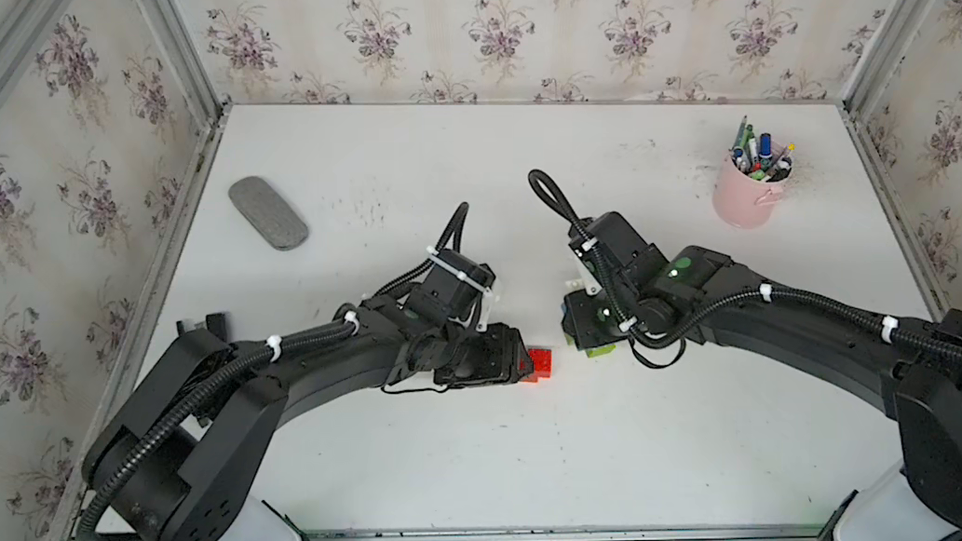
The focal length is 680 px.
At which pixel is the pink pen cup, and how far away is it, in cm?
(740, 200), 99.5 cm
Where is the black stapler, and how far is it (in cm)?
(211, 322), 92.8 cm
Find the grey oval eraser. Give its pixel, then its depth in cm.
(252, 196), 105.4 cm
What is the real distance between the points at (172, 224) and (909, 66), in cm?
124.5
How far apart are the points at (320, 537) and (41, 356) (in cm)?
40.3
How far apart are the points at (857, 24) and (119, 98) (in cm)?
116.9
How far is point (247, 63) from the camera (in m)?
1.181
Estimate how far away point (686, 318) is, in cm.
59.9
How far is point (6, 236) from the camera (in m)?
0.776
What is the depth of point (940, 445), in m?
0.446
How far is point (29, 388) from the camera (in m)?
0.804
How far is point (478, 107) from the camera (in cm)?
125.1
